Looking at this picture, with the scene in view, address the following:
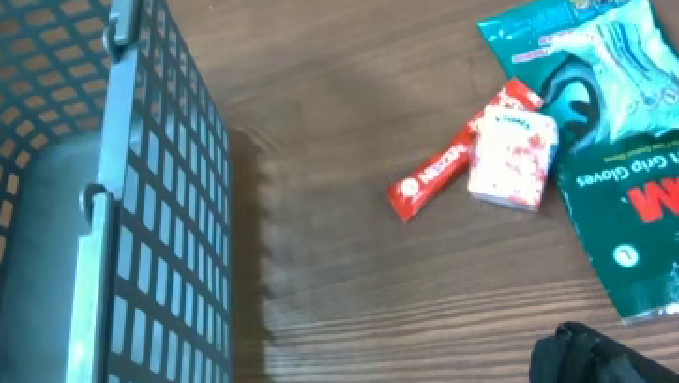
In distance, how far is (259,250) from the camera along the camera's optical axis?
54.8 centimetres

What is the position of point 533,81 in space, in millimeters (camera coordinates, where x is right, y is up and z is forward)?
(164, 95, 539)

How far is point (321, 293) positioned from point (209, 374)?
12.8cm

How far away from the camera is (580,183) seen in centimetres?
49.7

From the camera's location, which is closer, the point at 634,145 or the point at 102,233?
the point at 102,233

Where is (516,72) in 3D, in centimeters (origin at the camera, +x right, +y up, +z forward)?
(15.2, 10.5, 54.8)

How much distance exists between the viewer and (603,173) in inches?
19.47

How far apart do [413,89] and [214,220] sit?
234 millimetres

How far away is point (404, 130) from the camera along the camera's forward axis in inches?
22.37

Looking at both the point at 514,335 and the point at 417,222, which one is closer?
the point at 514,335

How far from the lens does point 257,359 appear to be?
1.661 feet

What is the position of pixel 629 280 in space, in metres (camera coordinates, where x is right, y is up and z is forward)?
(0.199, -0.061, 0.458)

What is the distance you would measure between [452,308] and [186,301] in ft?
0.697

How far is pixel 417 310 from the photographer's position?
496 mm

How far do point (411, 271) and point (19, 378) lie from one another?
357mm

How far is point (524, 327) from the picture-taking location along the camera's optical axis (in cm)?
47.4

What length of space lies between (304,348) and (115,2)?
0.308 metres

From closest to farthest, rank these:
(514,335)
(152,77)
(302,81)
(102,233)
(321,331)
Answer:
(102,233) → (152,77) → (514,335) → (321,331) → (302,81)

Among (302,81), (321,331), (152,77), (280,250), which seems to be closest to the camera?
(152,77)

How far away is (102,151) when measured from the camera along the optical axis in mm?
286

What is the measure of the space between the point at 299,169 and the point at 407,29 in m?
0.184

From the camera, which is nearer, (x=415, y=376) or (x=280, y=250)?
(x=415, y=376)

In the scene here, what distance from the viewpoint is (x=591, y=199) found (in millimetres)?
490
